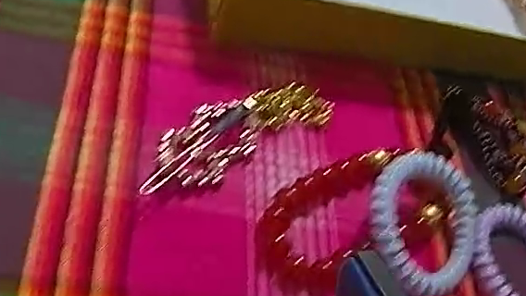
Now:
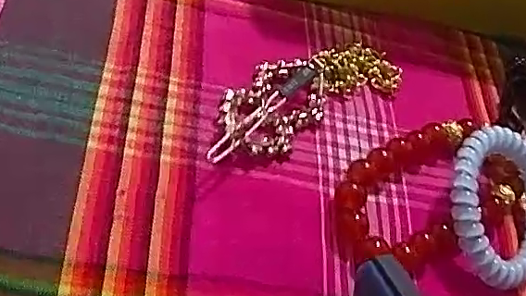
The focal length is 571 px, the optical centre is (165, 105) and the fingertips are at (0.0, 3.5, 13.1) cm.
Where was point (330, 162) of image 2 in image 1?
[259, 190]
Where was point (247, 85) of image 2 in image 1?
[185, 125]
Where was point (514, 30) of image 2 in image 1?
[453, 61]
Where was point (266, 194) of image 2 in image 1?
[196, 220]
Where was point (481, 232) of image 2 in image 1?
[400, 248]
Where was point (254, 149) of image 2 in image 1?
[186, 182]
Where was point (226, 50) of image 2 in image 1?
[168, 94]
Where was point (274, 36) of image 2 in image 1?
[213, 79]
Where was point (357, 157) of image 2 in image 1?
[285, 185]
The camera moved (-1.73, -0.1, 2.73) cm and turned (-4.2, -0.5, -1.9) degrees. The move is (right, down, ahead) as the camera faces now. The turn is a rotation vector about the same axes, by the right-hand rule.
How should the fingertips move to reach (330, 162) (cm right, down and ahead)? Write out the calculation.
Same point in image 1: (259, 190)
Lens distortion: small
Without the rotation = (259, 190) rotated by (4.2, 0.5, 1.9) degrees = (261, 151)
Disparity in x = 261 - 330 = -69 px
Pixels from centre = 261 - 165 = 96 px
Depth = (focal length × move right - pixels from centre × move ahead) / disparity = (571 × (-1.73) - 96 × 2.73) / (-69) = (-987.83 - 262.08) / (-69) = -1249.91 / (-69) = 18.1 cm
Right of the camera ≈ 5.4 cm
Down from the camera ≈ 1.9 cm
Offset = (right, down, depth) - fingertips = (5.4, 1.9, 18.1) - (0.0, 3.5, 13.1) = (5.4, -1.6, 5.0) cm
Between the fingers? no
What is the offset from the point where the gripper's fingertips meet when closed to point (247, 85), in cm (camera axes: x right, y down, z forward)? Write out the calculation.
Same point in image 1: (185, 125)
Lens distortion: small
Without the rotation = (185, 125) rotated by (4.2, 0.5, 1.9) degrees = (190, 84)
Disparity in x = 190 - 247 = -57 px
Pixels from centre = 190 - 165 = 25 px
Depth = (focal length × move right - pixels from centre × move ahead) / disparity = (571 × (-1.73) - 25 × 2.73) / (-57) = (-987.83 - 68.25) / (-57) = -1056.08 / (-57) = 18.5 cm
Right of the camera = (x - centre x) × depth / focal length = (247 - 165) × 18.5 / 571 = 2.7 cm
Down from the camera = (y - centre y) × depth / focal length = (85 - 105) × 18.5 / 571 = -0.6 cm
Offset = (right, down, depth) - fingertips = (2.7, -0.6, 18.5) - (0.0, 3.5, 13.1) = (2.7, -4.1, 5.4) cm
Between the fingers? no
